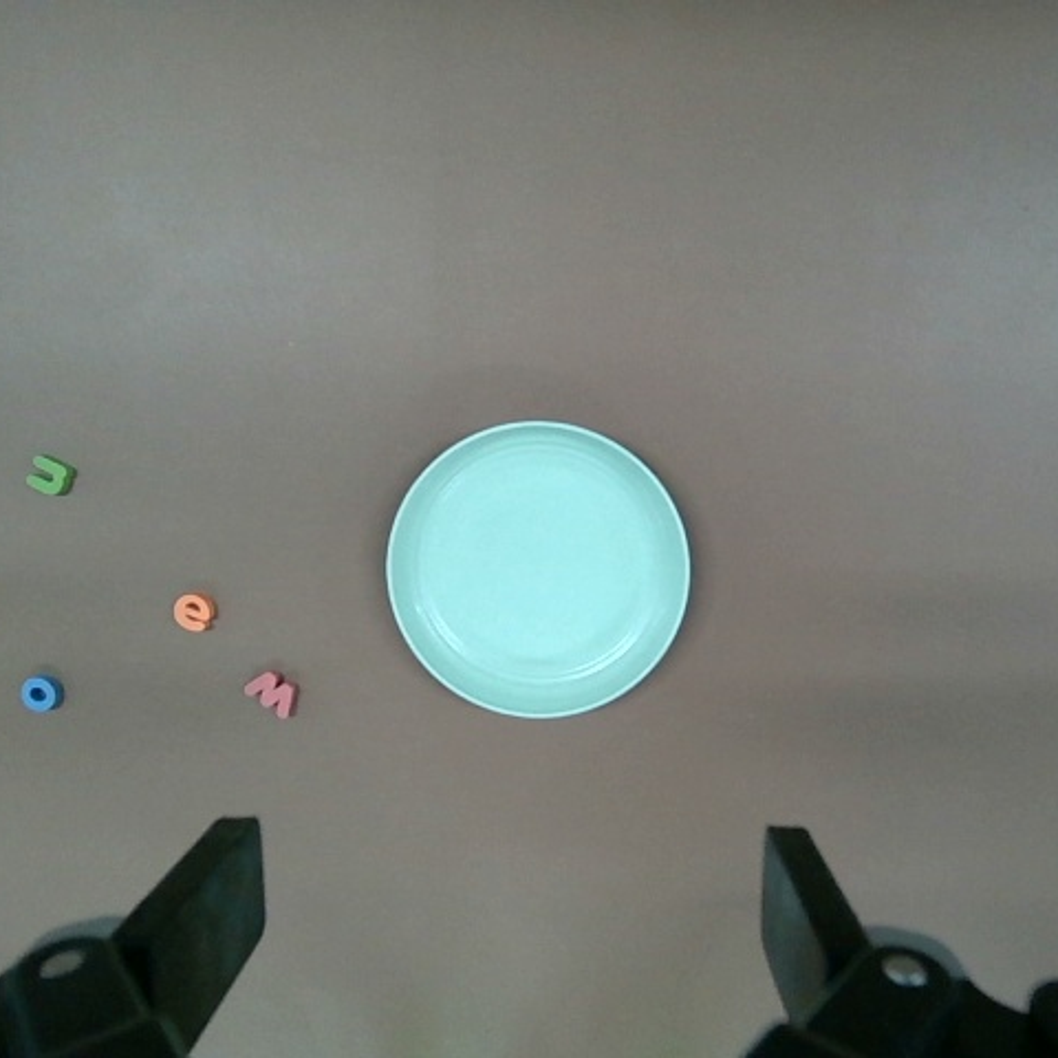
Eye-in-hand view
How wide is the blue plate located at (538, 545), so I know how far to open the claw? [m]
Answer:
~0.199 m
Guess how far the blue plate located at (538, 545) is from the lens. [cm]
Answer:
~57.6 cm
